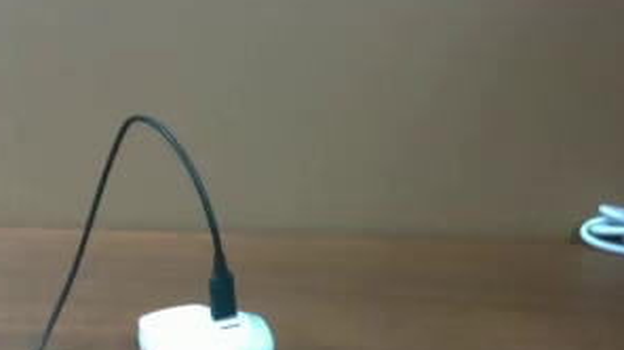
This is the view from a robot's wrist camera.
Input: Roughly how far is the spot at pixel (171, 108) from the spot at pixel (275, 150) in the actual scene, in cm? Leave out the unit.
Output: 9.9
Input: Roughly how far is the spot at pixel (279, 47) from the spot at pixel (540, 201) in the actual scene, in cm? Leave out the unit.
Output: 28.2
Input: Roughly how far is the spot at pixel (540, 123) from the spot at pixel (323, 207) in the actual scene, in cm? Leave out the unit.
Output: 20.5
